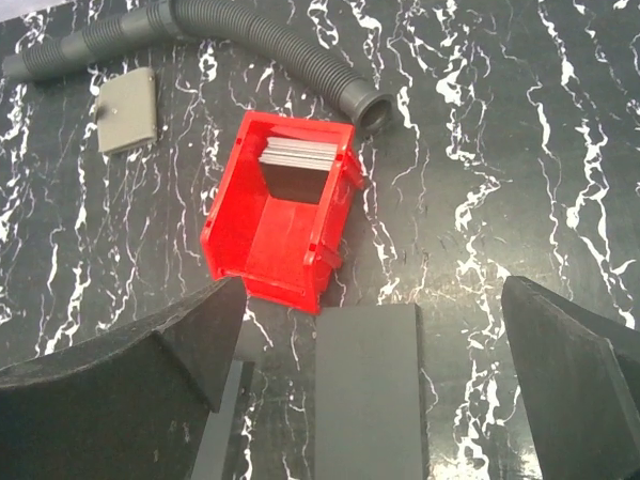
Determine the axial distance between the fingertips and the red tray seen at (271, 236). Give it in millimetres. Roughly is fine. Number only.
244

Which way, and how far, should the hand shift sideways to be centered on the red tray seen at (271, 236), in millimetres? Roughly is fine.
left 113

